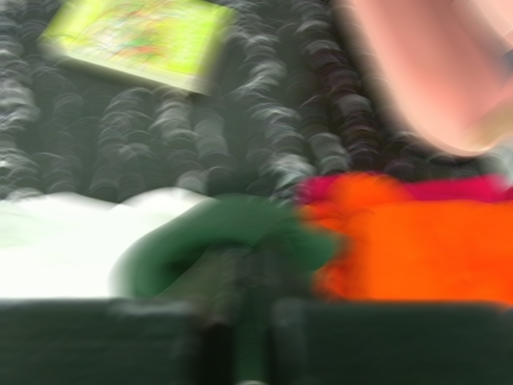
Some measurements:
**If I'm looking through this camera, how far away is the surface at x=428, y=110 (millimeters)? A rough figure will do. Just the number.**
508

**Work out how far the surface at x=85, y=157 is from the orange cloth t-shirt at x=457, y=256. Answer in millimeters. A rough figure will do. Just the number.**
414

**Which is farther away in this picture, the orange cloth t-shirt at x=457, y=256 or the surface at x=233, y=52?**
surface at x=233, y=52

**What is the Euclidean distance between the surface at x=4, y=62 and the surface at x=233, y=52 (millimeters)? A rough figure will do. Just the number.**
299

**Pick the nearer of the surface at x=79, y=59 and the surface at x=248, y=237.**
surface at x=248, y=237

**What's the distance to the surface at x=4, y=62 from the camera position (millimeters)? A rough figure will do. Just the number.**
517

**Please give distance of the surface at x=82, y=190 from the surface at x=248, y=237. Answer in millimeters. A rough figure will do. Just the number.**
401

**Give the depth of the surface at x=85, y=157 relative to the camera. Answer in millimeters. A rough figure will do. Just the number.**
482

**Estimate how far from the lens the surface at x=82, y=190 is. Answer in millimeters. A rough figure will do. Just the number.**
468

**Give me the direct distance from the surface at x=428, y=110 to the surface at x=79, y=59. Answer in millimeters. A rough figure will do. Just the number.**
454

